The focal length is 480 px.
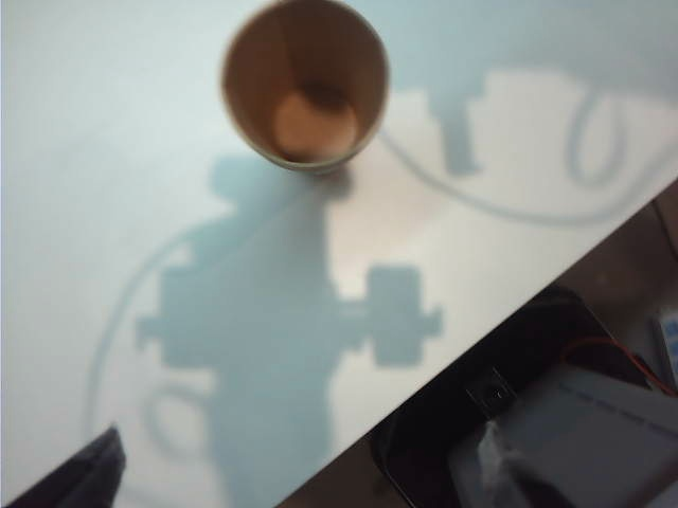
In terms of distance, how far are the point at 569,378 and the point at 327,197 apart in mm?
705

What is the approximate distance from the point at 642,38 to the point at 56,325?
16.92 inches

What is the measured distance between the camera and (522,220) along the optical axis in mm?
321

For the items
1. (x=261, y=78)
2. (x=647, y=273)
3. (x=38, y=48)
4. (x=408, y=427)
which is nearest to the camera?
(x=261, y=78)

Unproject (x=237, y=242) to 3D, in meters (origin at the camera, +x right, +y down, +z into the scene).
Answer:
(-0.073, -0.008, 0.318)

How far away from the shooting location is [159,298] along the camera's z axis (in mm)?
319

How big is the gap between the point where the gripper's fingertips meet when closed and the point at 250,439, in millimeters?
251

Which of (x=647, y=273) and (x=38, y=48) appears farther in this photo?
(x=647, y=273)

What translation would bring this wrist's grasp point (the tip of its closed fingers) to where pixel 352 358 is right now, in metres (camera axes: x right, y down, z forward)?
(0.012, 0.031, 0.228)

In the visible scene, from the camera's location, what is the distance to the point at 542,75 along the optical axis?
1.040ft

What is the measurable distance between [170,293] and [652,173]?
0.330m

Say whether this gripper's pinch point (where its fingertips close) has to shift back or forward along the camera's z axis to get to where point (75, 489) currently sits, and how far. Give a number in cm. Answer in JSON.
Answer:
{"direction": "back", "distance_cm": 1.8}

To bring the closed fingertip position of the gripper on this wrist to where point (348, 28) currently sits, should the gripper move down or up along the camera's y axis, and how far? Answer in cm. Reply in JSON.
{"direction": "up", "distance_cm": 14.0}

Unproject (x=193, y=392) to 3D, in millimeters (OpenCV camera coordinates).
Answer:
(-103, 91, 322)

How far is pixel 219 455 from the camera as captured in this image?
1.062 ft

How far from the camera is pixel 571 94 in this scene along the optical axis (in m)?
0.318

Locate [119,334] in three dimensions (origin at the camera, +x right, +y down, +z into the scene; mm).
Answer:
(-151, 53, 319)

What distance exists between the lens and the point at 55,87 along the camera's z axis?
0.310 meters

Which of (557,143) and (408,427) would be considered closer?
(557,143)

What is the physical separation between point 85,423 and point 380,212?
0.242 m

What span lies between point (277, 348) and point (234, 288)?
4.9cm

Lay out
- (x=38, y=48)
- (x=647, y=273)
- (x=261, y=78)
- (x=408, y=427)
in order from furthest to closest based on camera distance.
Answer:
1. (x=647, y=273)
2. (x=408, y=427)
3. (x=38, y=48)
4. (x=261, y=78)

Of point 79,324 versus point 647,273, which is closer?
point 79,324

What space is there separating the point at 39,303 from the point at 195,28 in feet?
0.676

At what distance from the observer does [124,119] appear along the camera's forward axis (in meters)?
0.312

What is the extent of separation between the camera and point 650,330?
1076 mm

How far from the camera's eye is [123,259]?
12.48 inches
